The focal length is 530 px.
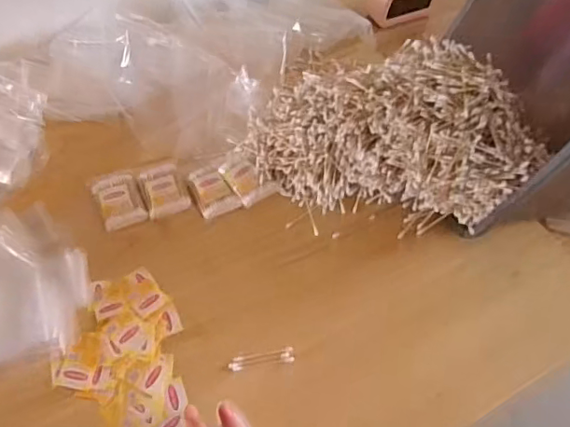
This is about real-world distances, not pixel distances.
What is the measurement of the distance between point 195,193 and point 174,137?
108 mm

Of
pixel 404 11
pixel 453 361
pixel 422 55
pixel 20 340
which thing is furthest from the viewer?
pixel 404 11

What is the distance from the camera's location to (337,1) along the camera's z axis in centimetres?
101.6

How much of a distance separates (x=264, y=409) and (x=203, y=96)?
1.547ft

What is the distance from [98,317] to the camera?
0.624 metres

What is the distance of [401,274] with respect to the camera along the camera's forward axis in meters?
0.726

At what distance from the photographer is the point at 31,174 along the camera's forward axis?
70.8 cm

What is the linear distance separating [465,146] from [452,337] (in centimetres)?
24.4

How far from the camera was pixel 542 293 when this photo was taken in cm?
72.1

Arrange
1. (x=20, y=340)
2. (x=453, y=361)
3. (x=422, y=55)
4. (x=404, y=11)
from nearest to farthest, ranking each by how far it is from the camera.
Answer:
(x=20, y=340) → (x=453, y=361) → (x=422, y=55) → (x=404, y=11)

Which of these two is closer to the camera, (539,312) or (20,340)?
(20,340)

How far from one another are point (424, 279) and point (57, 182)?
0.522 m

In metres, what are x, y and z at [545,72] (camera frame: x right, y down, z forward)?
(0.430, -0.234, 0.897)

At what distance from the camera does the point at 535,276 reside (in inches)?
29.02

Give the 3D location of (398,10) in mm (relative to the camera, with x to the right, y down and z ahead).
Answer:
(214, -383, 1008)

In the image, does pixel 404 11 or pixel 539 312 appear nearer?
pixel 539 312

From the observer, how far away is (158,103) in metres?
0.797

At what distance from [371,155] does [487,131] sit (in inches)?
6.29

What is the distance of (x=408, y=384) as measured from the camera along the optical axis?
643 millimetres

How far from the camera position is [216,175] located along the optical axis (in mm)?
739

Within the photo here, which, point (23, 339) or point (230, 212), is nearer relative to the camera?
point (23, 339)

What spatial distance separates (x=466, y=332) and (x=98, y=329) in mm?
462

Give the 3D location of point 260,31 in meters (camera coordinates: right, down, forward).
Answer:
(-0.041, -0.306, 0.882)
